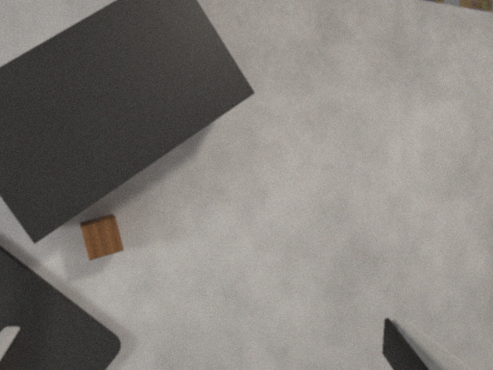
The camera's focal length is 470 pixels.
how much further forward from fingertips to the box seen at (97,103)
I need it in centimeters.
Roughly 24.4 centimeters.

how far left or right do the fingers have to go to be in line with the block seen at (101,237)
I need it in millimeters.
Left by 75 millimeters.

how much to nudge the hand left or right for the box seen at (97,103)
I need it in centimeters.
Left by 7.0 centimeters.

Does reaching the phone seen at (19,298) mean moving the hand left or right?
Left.

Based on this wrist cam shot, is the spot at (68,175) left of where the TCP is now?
Yes.

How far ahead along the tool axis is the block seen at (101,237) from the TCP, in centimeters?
Roughly 26.5 centimeters.

